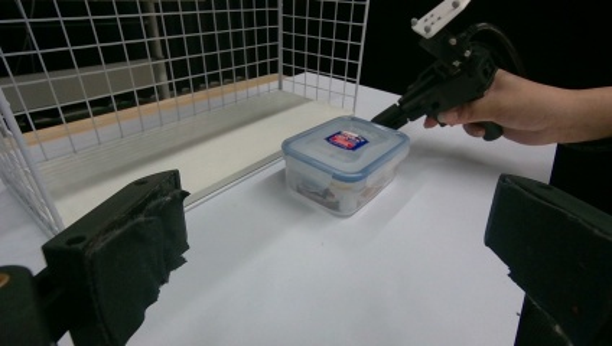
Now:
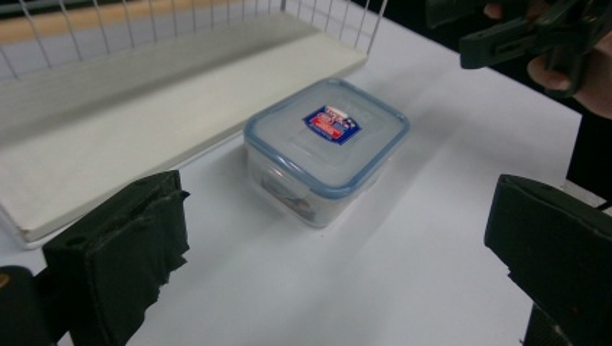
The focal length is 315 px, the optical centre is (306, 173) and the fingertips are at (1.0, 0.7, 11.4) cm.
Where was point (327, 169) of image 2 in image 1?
[344, 164]
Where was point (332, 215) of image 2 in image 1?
[354, 205]
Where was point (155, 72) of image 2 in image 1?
[179, 139]
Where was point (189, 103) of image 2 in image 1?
[209, 155]
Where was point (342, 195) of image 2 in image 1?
[357, 179]
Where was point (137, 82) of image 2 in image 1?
[166, 147]
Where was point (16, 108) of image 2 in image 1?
[75, 171]
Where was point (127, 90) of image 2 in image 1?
[158, 152]
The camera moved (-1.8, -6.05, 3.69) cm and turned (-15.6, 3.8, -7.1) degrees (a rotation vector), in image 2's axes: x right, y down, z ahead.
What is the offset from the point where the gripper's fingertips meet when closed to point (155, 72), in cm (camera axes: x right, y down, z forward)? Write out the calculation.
In image 1: (179, 139)
Lens distortion: small
Corrected for the turn = (179, 139) rotated by (15.6, -3.8, 7.1) degrees = (154, 26)
Shift in y = 26 − 72 = -46 px
Pixels from centre = 26 − 173 = -147 px
Depth = (focal length × move down − pixels from centre × move ahead) / shift = (315 × (-6.05) − (-147) × 3.69) / (-46) = (-1905.75 − (-542.43)) / (-46) = -1363.32 / (-46) = 29.6 cm
Right of the camera = (x − centre x) × depth / focal length = (155 − 306) × 29.6 / 315 = -14.2 cm
Down from the camera = (y − centre y) × depth / focal length = (72 − 173) × 29.6 / 315 = -9.5 cm
Offset = (right, down, depth) − fingertips = (-14.2, -9.5, 29.6) − (1.0, 0.7, 11.4) = (-15.2, -10.2, 18.2) cm
If I closed now, would that point be between the fingertips? no
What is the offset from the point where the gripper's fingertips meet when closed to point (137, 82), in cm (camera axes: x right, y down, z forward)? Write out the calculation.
In image 1: (166, 147)
Lens distortion: small
Corrected for the turn = (166, 147) rotated by (15.6, -3.8, 7.1) degrees = (139, 33)
Shift in y = 33 − 82 = -49 px
Pixels from centre = 33 − 173 = -140 px
Depth = (focal length × move down − pixels from centre × move ahead) / shift = (315 × (-6.05) − (-140) × 3.69) / (-49) = (-1905.75 − (-516.6)) / (-49) = -1389.15 / (-49) = 28.4 cm
Right of the camera = (x − centre x) × depth / focal length = (137 − 306) × 28.4 / 315 = -15.2 cm
Down from the camera = (y − centre y) × depth / focal length = (82 − 173) × 28.4 / 315 = -8.2 cm
Offset = (right, down, depth) − fingertips = (-15.2, -8.2, 28.4) − (1.0, 0.7, 11.4) = (-16.2, -8.9, 17.0) cm
If I closed now, would that point be between the fingertips? no
